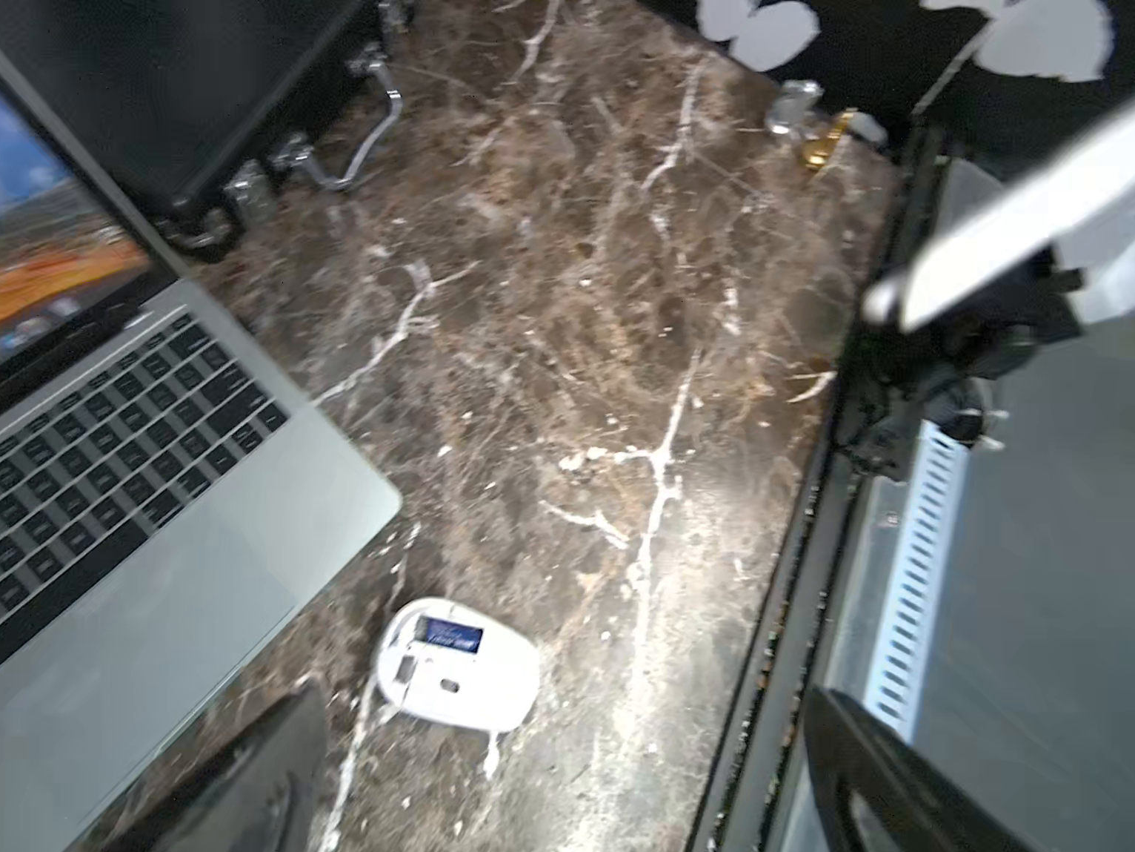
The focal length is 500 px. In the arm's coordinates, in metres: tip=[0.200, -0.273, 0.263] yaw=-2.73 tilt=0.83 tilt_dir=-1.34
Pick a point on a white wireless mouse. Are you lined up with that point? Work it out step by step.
White wireless mouse: pixel (458, 669)
Going straight down, the gripper lands at: (491, 650)
Error right in the picture ≈ -0.018 m
Error up in the picture ≈ -0.009 m
Picture right, in the arm's axes = (cos(yaw), sin(yaw)) = (cos(-2.73), sin(-2.73)) = (-0.916, -0.400)
Picture up, in the arm's axes = (-sin(yaw), cos(yaw)) = (0.400, -0.916)
Move = error right * picture right + error up * picture up = -0.018 * (-0.916, -0.400) + (-0.009) * (0.400, -0.916) = (0.013, 0.015) m
New position = tip + move = (0.200, -0.273) + (0.013, 0.015) = (0.213, -0.258) m
Distance to move = sqrt(0.013^2 + 0.015^2) = 0.01985 m
Lined up (within 0.02 m)? 0.01985 < 0.02, so yes
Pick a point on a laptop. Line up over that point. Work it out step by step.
Laptop: pixel (117, 498)
Going straight down, the gripper lands at: (491, 650)
Error right in the picture ≈ -0.228 m
Error up in the picture ≈ 0.082 m
Picture right, in the arm's axes = (cos(yaw), sin(yaw)) = (cos(-2.73), sin(-2.73)) = (-0.916, -0.400)
Picture up, in the arm's axes = (-sin(yaw), cos(yaw)) = (0.400, -0.916)
Move = error right * picture right + error up * picture up = -0.228 * (-0.916, -0.400) + 0.082 * (0.400, -0.916) = (0.242, 0.016) m
New position = tip + move = (0.200, -0.273) + (0.242, 0.016) = (0.442, -0.257) m
Distance to move = sqrt(0.242^2 + 0.016^2) = 0.243 m
Lined up before the move (within 0.02 m)? 0.243 >= 0.02, so no
